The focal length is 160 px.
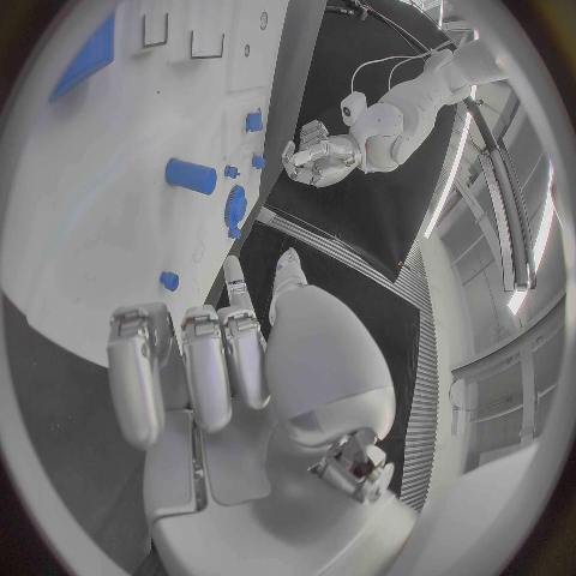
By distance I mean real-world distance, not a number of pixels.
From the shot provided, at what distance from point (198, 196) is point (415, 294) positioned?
1883 millimetres

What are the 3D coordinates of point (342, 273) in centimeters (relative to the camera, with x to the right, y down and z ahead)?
(45.5, -9.1, 117.5)

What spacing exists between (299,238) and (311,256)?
153 mm

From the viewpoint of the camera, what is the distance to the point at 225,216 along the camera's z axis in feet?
0.825

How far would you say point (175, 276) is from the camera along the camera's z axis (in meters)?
0.128

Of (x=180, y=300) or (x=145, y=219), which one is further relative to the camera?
(x=180, y=300)

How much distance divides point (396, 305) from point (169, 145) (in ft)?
5.115

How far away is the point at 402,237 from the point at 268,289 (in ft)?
3.557

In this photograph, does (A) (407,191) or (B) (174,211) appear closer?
(B) (174,211)

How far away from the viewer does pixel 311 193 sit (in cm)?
105.5

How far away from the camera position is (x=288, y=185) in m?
1.034

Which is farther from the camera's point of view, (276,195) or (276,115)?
(276,195)

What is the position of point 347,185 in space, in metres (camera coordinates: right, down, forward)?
(0.444, -0.562, 0.971)

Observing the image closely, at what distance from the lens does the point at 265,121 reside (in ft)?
0.862

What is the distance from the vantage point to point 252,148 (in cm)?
26.2

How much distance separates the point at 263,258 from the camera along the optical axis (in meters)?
1.067

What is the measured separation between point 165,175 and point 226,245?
0.677 ft

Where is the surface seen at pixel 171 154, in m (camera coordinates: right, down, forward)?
(-0.087, -0.084, 0.092)

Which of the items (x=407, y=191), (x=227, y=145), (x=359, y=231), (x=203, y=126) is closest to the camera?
(x=203, y=126)

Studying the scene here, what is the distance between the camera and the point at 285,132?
44.7 centimetres

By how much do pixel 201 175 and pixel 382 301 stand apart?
1.392 metres

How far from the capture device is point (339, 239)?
4.016 feet

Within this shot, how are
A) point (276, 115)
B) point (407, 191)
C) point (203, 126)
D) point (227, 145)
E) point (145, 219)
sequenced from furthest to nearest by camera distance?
point (407, 191) > point (276, 115) > point (227, 145) > point (203, 126) > point (145, 219)
